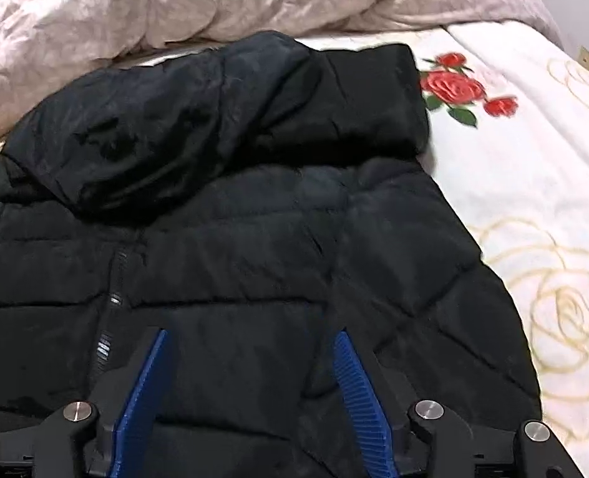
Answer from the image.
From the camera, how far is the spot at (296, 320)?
21.7cm
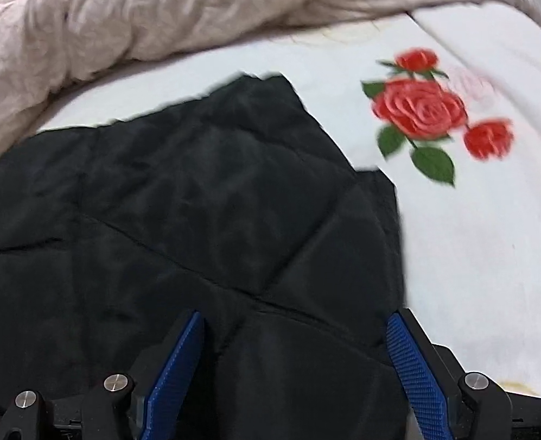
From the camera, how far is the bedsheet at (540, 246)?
16.8cm
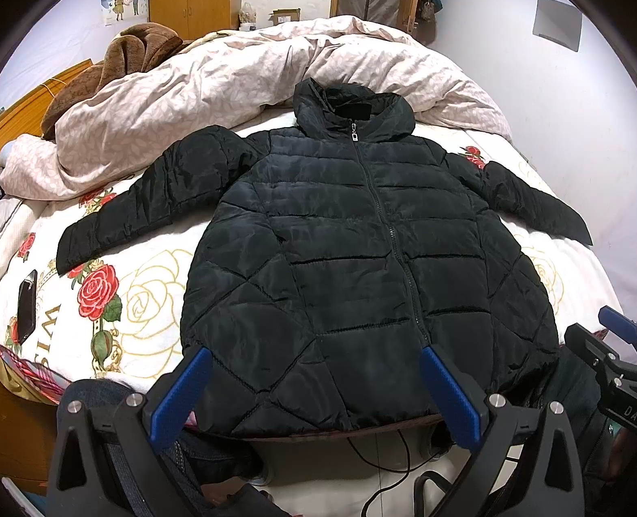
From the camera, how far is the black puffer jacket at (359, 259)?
29.0cm
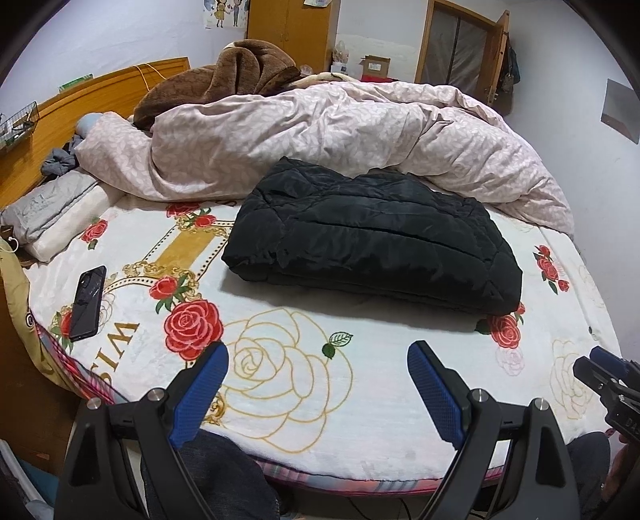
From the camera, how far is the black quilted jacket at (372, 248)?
30.7cm
